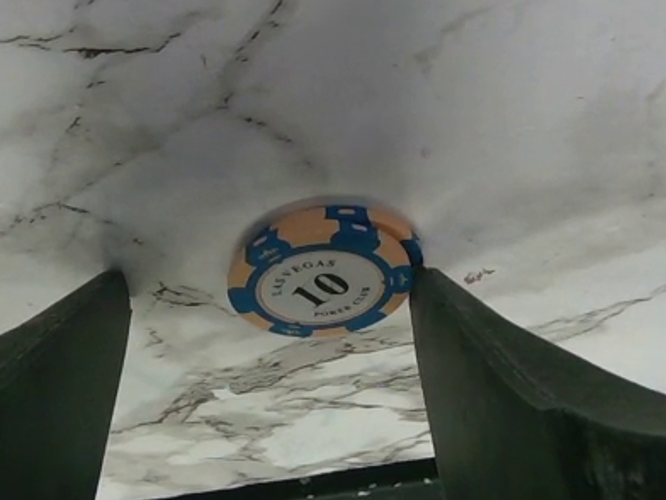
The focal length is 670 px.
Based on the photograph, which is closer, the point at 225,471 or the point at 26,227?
the point at 26,227

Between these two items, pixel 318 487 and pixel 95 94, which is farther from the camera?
pixel 318 487

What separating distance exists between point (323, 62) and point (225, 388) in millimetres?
115

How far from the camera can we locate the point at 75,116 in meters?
0.111

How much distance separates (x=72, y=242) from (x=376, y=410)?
0.113 meters

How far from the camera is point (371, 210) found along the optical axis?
5.36 inches

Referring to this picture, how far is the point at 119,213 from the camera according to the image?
0.131 meters

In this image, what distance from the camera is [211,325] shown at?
0.546 feet

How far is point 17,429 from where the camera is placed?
0.085 m

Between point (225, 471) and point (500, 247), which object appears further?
point (225, 471)

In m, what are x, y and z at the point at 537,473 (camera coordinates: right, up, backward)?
(0.021, -0.023, -0.071)

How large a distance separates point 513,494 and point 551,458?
14 millimetres

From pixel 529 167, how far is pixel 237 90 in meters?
0.059

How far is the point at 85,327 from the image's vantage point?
0.381 ft

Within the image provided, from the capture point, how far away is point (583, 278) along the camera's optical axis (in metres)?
0.163

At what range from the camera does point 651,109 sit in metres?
0.121

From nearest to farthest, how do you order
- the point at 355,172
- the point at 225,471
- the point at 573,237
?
the point at 355,172 < the point at 573,237 < the point at 225,471

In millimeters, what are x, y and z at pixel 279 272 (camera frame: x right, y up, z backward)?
(-11, -5, -139)

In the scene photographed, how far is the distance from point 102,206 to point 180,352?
5.9 cm

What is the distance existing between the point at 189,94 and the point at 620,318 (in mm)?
129

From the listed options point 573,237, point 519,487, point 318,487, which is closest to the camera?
point 519,487

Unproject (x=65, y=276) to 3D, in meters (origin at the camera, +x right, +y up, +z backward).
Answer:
(-0.059, -0.006, -0.146)

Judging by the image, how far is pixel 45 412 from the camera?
0.308ft
